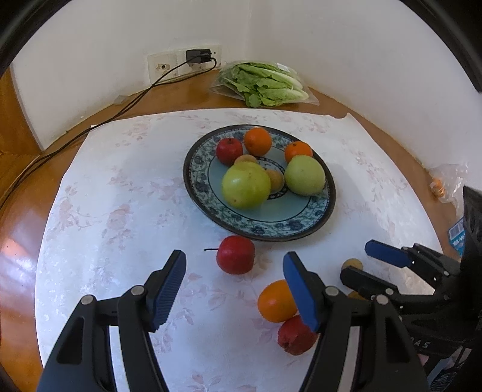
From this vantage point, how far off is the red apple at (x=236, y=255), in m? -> That's 0.132 metres.
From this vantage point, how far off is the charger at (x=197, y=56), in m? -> That's 0.357 metres.
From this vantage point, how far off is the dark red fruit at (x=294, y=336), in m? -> That's 0.101 metres.
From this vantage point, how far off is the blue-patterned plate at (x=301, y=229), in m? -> That's 0.167 metres.
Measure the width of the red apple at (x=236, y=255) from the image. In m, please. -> Roughly 0.028 metres.
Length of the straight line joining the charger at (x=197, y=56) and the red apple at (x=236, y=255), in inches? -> roughly 19.2 inches
